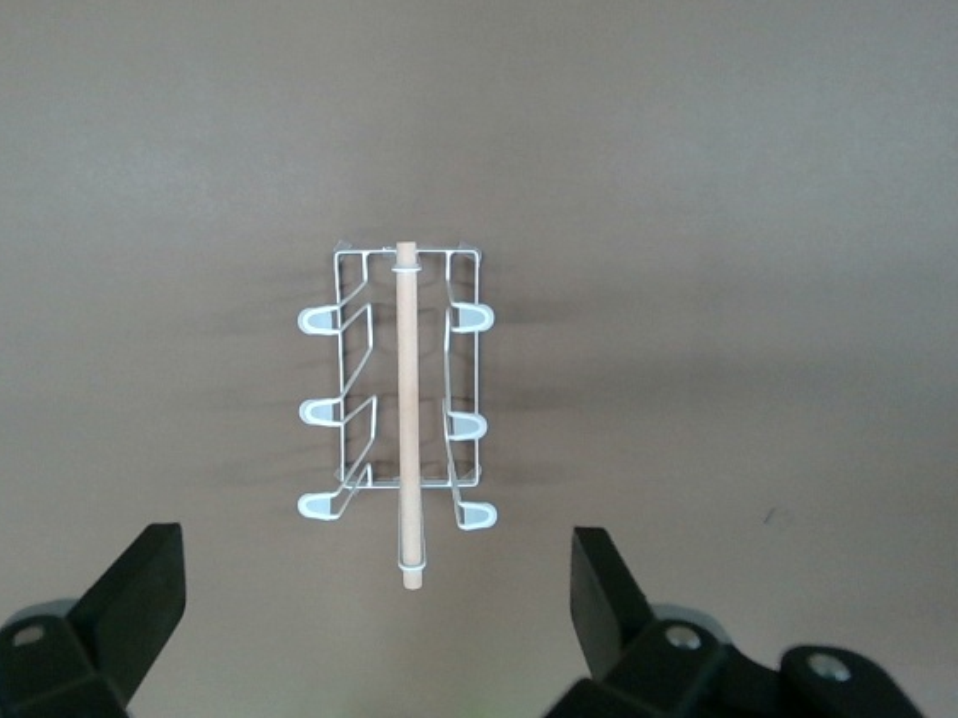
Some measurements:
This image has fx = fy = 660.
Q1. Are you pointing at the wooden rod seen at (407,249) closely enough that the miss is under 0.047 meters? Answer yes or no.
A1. no

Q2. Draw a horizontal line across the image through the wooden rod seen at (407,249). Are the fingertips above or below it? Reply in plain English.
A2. In the image, the fingertips are below the wooden rod seen at (407,249).

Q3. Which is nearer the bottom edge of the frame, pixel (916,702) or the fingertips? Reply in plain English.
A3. Pixel (916,702) is closer to the bottom edge than the fingertips.

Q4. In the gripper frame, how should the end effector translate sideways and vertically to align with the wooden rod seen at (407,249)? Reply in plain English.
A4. In the gripper's own frame, pointing the fingers straight at the wooden rod seen at (407,249) calls for a shift of 2 millimeters right and 83 millimeters up.

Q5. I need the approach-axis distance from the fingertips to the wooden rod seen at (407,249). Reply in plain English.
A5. Projected onto the approach axis, the distance from the fingertips to the wooden rod seen at (407,249) comes to 280 millimeters.

